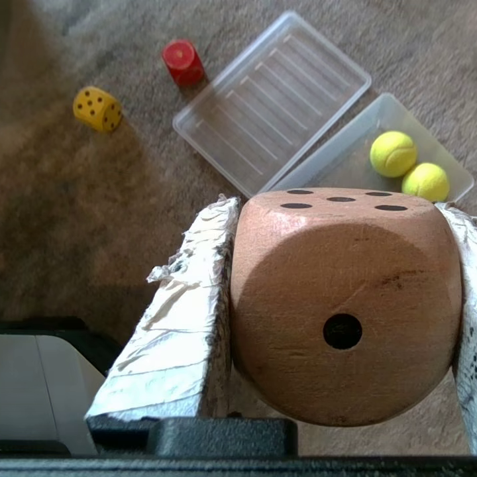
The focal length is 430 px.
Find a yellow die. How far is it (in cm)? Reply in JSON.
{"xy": [96, 108], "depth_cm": 63.9}
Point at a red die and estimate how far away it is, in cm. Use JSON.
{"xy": [181, 60], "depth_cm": 65.1}
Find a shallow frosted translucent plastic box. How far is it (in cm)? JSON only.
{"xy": [281, 93], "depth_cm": 69.2}
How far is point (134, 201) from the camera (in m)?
0.673
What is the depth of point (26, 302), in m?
0.654
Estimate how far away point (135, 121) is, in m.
0.691
